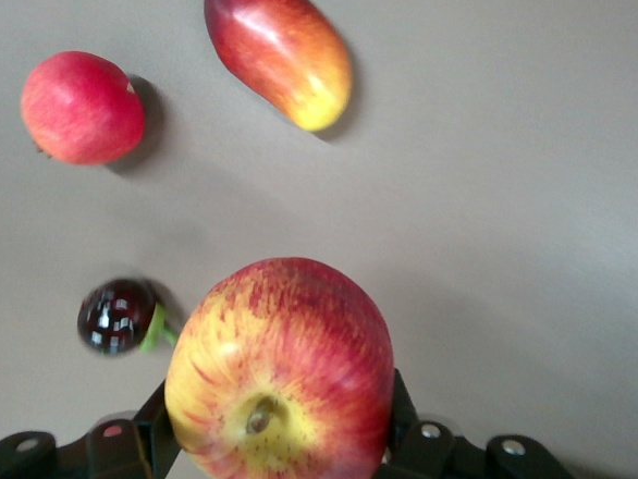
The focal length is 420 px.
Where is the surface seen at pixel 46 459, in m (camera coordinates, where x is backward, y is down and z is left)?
(-0.100, 0.053, 0.066)

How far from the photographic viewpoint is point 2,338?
399 mm

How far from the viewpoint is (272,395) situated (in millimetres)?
117

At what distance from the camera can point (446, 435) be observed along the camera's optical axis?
0.359 ft

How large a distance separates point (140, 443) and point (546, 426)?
294 millimetres

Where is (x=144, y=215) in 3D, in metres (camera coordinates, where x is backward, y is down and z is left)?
(-0.347, -0.020, 0.145)

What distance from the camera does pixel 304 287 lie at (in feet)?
0.409

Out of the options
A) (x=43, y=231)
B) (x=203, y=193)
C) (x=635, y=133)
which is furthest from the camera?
(x=43, y=231)

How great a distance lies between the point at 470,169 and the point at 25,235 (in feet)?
1.259

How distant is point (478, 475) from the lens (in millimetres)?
102

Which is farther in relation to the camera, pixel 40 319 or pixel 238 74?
pixel 40 319

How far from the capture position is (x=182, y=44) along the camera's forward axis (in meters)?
0.320

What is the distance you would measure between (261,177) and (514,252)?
0.188 m

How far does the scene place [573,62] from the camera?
0.267 m

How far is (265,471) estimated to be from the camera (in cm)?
11.9

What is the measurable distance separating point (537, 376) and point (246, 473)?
9.86 inches

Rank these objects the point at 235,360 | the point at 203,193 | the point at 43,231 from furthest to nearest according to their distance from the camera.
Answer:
the point at 43,231
the point at 203,193
the point at 235,360

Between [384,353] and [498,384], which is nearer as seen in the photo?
[384,353]

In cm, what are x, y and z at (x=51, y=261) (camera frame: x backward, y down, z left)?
(-37.4, 2.0, 24.2)

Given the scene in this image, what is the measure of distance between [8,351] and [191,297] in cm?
21.1

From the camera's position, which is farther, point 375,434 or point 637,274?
point 637,274

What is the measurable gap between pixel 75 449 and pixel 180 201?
0.813 ft

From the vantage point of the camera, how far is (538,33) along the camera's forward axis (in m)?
0.269
